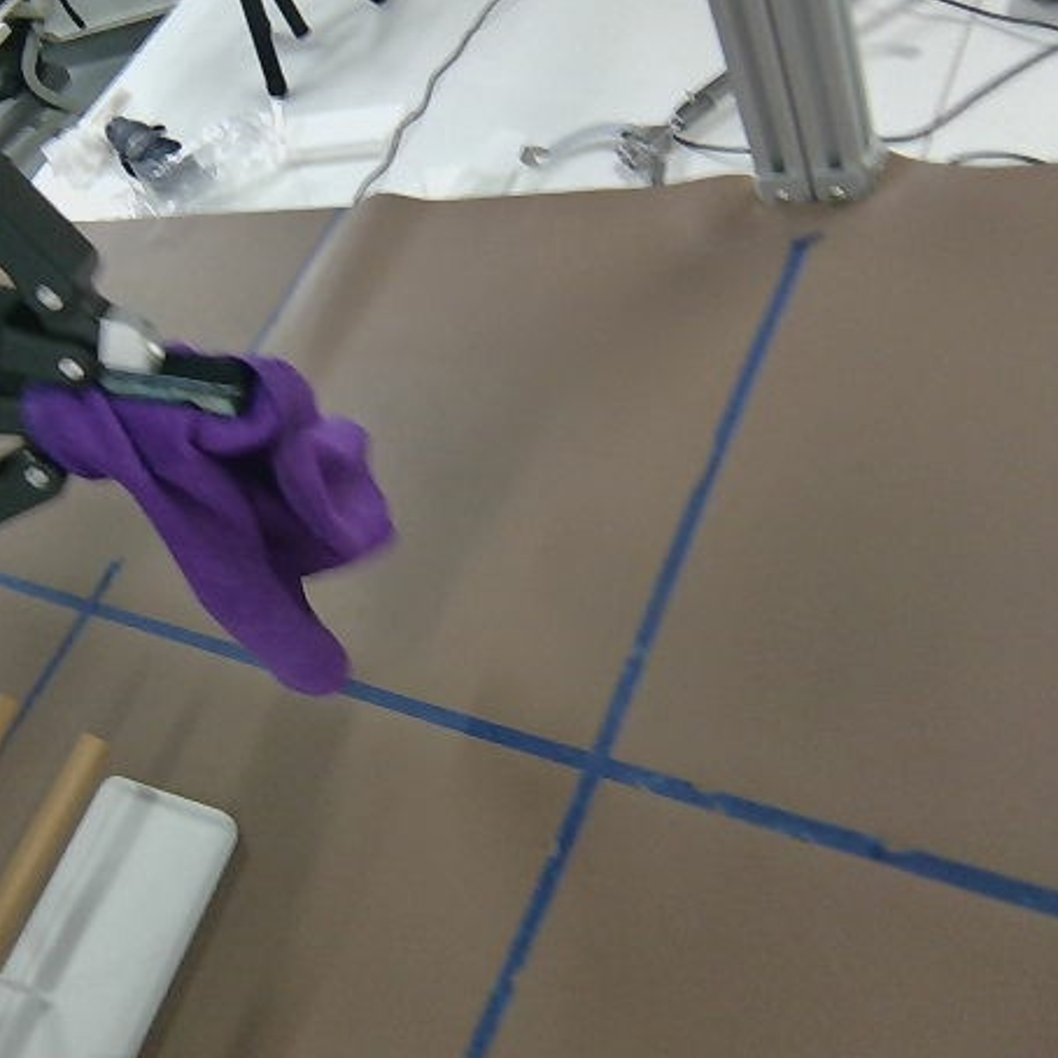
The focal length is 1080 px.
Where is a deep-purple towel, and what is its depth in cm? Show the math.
Pixel: (264, 497)
Endpoints: (172, 551), (315, 404)
Span in the image = √((315 − 172)² + (551 − 404)²) = 205 px
Actual span ≈ 5.9 cm
Depth = focal length × actual span / span in the image = 1080 × 5.9 / 205 = 31.1 cm
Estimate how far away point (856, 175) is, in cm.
61.3
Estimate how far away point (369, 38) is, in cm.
129.6
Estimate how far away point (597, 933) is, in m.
0.47
